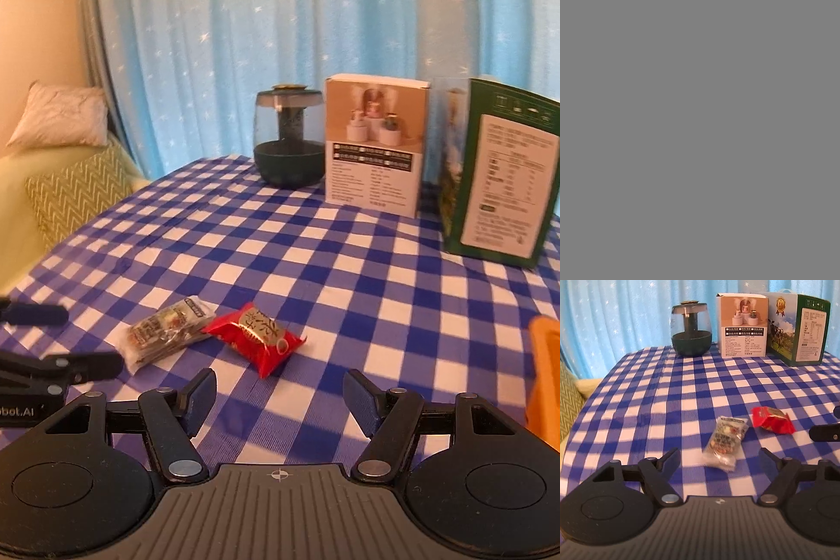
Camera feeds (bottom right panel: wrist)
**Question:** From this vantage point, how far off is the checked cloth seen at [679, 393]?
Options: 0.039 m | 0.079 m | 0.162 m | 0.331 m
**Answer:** 0.331 m

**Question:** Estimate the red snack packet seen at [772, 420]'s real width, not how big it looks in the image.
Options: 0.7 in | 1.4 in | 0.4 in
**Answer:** 1.4 in

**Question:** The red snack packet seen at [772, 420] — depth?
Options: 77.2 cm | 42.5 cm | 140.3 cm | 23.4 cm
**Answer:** 23.4 cm

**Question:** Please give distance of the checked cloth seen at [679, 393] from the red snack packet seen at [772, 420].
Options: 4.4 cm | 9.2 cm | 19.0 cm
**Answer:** 19.0 cm

